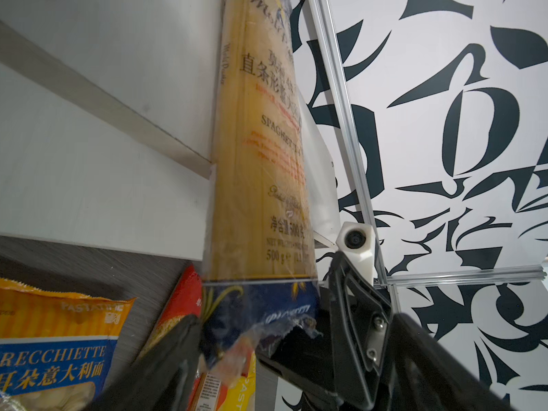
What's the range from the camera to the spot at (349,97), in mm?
The depth is 469 mm.

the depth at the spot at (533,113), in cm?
It's about 41.3 cm away.

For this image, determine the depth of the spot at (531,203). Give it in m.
About 0.561 m from the camera.

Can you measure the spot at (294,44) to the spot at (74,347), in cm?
Straight line: 54.6 cm.

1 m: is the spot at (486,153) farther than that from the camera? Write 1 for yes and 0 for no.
0

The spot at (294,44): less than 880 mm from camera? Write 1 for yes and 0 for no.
1

